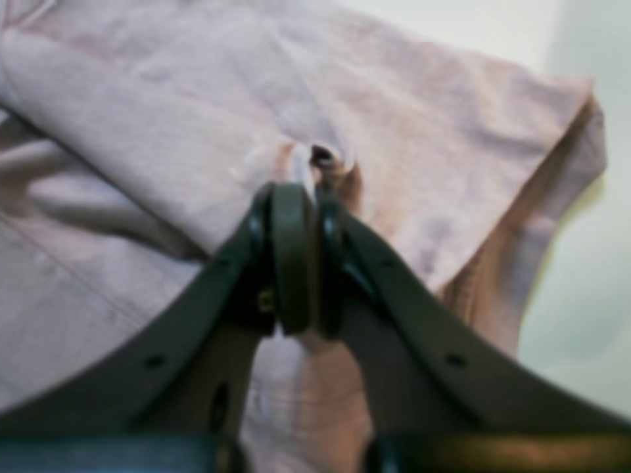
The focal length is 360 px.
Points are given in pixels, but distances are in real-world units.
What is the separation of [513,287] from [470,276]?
0.072 feet

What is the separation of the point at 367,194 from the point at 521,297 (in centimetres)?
7.4

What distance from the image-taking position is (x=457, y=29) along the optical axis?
0.156m

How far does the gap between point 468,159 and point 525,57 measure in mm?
60

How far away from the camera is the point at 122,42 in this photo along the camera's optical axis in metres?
0.139

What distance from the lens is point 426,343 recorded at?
0.200 feet

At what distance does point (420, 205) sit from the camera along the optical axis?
13.8 cm

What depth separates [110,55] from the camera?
13.8cm

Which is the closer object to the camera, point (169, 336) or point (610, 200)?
point (169, 336)

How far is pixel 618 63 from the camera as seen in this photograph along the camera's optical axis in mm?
163

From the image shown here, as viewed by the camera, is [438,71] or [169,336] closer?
[169,336]

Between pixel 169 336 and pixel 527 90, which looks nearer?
pixel 169 336

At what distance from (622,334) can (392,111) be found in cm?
13.6

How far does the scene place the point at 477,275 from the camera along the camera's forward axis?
13.5cm

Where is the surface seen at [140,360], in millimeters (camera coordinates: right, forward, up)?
(-28, 56, -20)

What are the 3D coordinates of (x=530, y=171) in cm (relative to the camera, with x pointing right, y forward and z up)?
(8.3, 14.0, 2.5)

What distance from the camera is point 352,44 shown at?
0.476ft

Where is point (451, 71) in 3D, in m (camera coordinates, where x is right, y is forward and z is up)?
(0.054, 0.144, 0.065)

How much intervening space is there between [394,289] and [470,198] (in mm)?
81

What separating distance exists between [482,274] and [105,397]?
0.419ft

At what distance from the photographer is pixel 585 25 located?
0.163 metres
